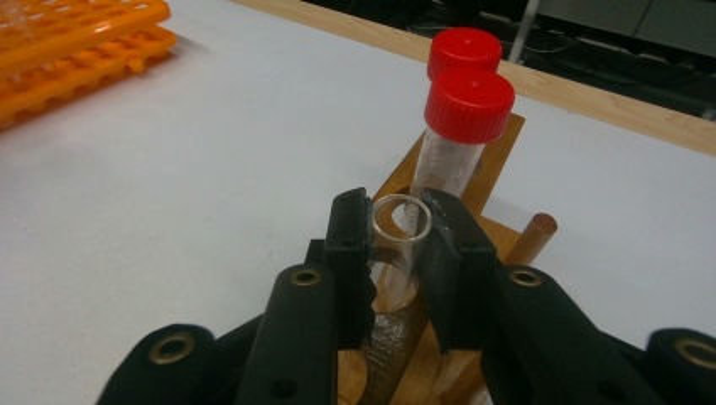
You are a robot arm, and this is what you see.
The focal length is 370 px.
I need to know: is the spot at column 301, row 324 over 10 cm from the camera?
No.

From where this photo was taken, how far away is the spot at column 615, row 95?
37.4 cm.

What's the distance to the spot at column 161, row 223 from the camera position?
22.2 cm.

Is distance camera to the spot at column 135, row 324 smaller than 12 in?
Yes.

